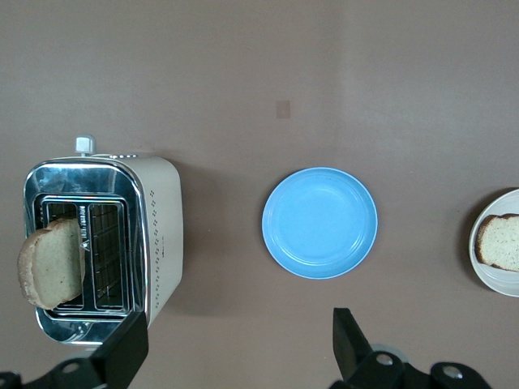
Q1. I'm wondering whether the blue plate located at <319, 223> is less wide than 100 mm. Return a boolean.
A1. false

